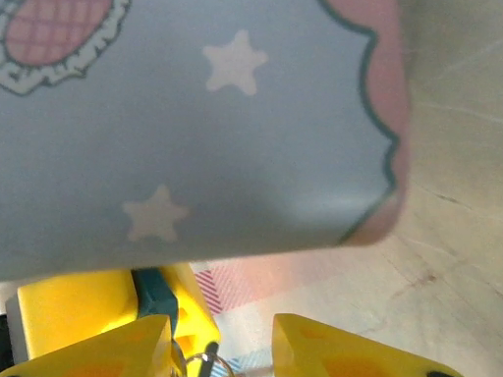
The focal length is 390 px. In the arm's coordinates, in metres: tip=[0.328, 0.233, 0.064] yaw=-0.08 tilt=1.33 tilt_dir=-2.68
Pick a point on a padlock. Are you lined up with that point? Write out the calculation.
Padlock: at (152, 290)
Going straight down, the gripper lands at: (418, 272)
Gap right in the image ~ -0.017 m
Gap up in the image ~ -0.003 m
Image right, in the arm's axes = (cos(yaw), sin(yaw)) = (cos(-0.08), sin(-0.08)) = (0.997, -0.080)
Image up, in the arm's axes = (-sin(yaw), cos(yaw)) = (0.080, 0.997)
Move = gap right * image right + gap up * image up = -0.017 * (0.997, -0.080) + (-0.003) * (0.080, 0.997) = (-0.017, -0.002) m
New position = tip + move = (0.328, 0.233) + (-0.017, -0.002) = (0.311, 0.231) m
Length of the move = sqrt((-0.017)**2 + (-0.002)**2) = 0.017 m
Lined up (within 0.02 m)? 0.017 < 0.02, so yes
